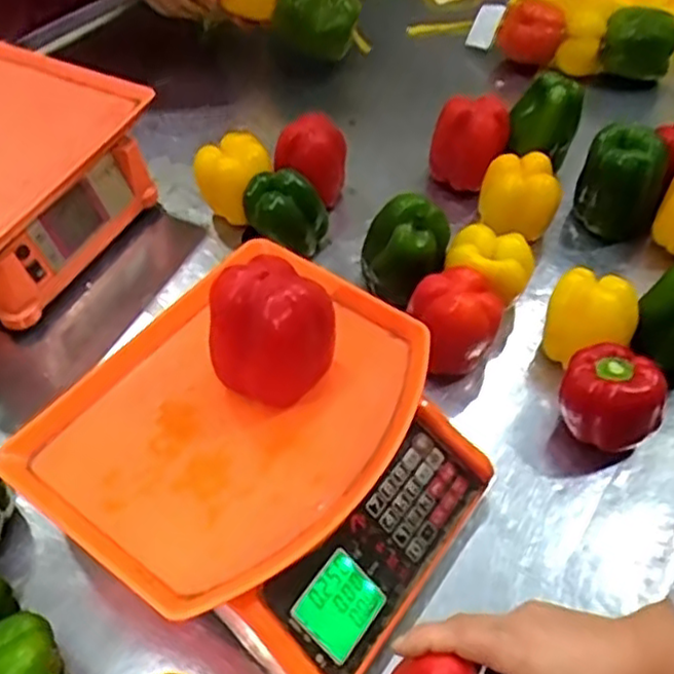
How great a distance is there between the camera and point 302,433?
510 mm

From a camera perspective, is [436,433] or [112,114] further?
[112,114]

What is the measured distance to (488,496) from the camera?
61.3cm

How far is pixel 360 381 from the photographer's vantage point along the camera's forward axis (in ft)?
1.78

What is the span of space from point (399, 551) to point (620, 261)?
42.9 centimetres

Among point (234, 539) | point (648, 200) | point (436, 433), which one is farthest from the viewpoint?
point (648, 200)

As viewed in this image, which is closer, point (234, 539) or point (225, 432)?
point (234, 539)

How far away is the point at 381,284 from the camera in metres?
0.72

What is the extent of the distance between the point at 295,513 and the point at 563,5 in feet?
2.70

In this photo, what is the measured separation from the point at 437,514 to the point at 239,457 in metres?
0.17

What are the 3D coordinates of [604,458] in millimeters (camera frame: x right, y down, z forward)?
(236, 107, 638)

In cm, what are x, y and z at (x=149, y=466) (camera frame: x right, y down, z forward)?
(-12.9, 9.0, 49.9)

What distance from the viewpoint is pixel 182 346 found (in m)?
0.57

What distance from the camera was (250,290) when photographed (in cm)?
47.7

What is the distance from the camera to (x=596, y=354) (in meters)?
0.62

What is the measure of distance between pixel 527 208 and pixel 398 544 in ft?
1.28

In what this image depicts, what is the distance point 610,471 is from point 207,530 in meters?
0.36

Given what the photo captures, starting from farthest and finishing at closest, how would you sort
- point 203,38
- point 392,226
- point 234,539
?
point 203,38 > point 392,226 > point 234,539

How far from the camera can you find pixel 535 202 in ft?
2.46

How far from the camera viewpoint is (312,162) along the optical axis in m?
0.82

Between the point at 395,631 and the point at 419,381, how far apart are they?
0.599ft

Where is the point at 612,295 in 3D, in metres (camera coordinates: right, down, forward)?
(0.243, -0.037, 0.636)

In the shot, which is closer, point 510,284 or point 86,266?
point 510,284
